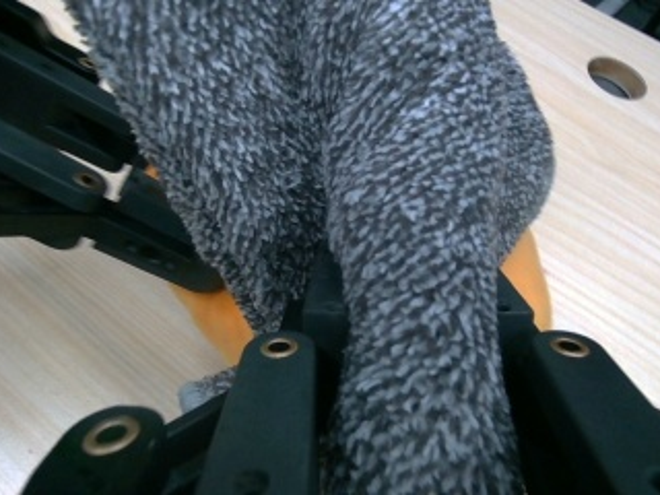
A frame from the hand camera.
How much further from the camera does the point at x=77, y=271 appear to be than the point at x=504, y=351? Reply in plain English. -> Something like 135 millimetres.
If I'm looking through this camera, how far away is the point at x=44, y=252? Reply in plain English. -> Close to 215 millimetres.
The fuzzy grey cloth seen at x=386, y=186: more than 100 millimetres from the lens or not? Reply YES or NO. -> NO
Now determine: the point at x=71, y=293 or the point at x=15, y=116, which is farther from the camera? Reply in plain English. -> The point at x=71, y=293 is further away.
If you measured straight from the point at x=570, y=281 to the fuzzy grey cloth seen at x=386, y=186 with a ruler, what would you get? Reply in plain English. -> It comes to 209 millimetres.
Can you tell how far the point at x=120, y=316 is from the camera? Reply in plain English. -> About 204 millimetres.
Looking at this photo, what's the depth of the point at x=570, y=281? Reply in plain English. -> About 241 millimetres.
